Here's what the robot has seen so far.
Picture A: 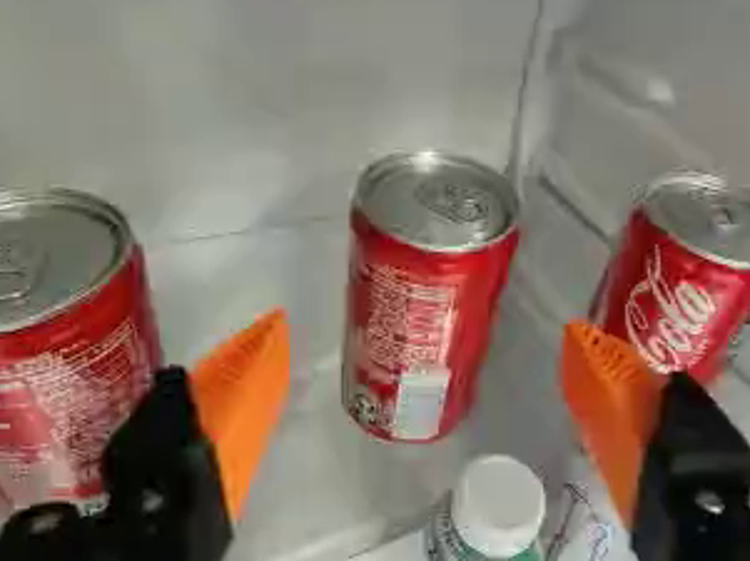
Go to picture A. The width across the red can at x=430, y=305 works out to 5.1 centimeters.
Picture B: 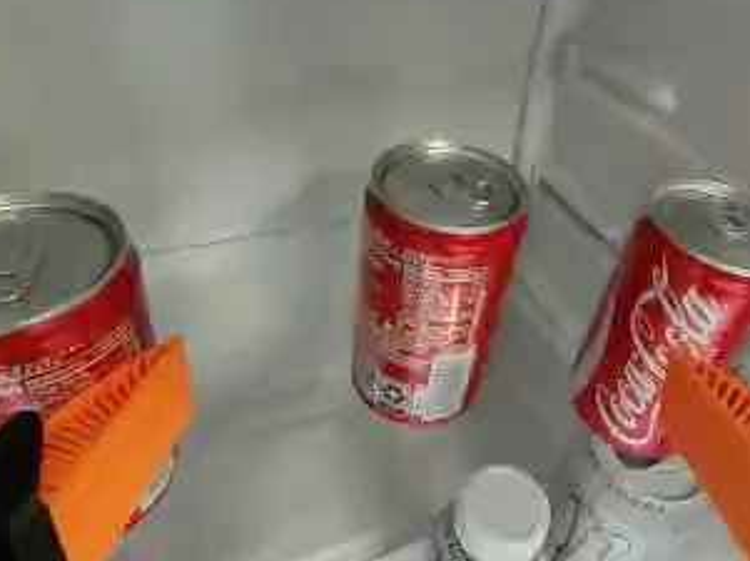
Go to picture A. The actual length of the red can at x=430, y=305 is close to 11.0 centimeters.
